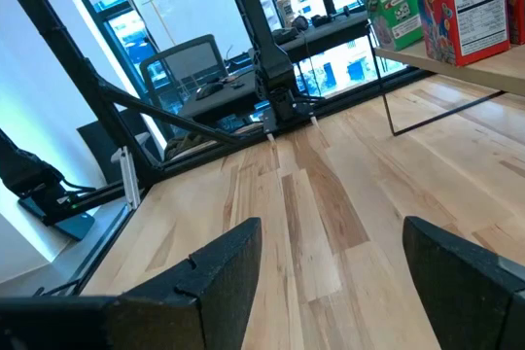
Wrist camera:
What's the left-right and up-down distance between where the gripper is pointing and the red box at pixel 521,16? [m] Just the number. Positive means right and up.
(+0.158, +0.086)
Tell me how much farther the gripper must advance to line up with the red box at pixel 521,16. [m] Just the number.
0.178
